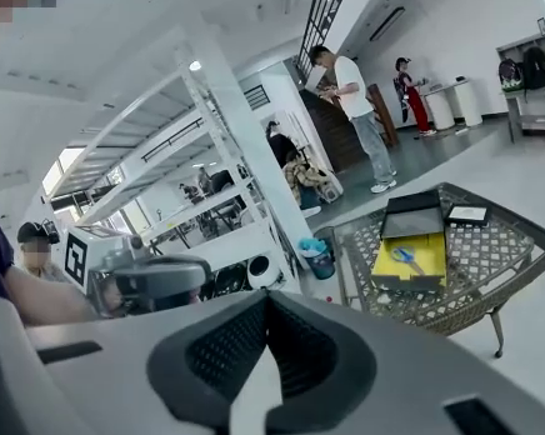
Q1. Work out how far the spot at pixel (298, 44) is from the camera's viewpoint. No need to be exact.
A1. 5.26 m

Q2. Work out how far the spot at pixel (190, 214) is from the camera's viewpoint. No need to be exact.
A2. 1.20 m

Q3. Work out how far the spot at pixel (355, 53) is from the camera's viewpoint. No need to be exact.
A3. 3.55 m

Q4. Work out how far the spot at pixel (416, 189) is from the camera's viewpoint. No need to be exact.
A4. 1.69 m

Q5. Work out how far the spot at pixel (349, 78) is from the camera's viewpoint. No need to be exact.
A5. 1.45 m

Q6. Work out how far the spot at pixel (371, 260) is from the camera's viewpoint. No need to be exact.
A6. 0.61 m

